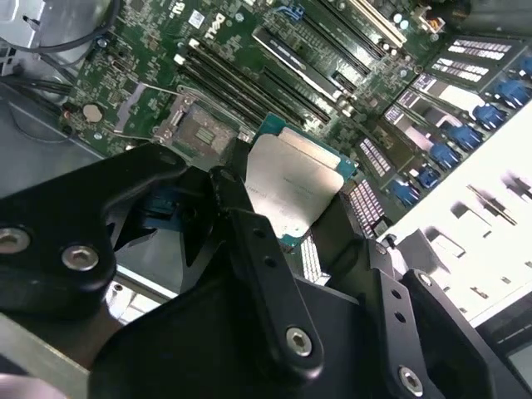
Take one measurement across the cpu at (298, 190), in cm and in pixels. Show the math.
Real size ≈ 4.1 cm
Edge pixels: (247, 159), (326, 207)
Size in pixels = √((326 - 247)² + (207 - 159)²) = 92 px
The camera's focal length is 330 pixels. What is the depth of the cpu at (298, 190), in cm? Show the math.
Depth = focal length · real size / size in pixels = 330 · 4.1 / 92 = 14.7 cm
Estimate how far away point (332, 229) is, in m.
0.138
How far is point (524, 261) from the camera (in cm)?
48.1
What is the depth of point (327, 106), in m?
0.358
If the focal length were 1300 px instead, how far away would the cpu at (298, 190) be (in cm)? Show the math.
Depth = focal length · real size / size in pixels = 1300 · 4.1 / 92 = 57.9 cm
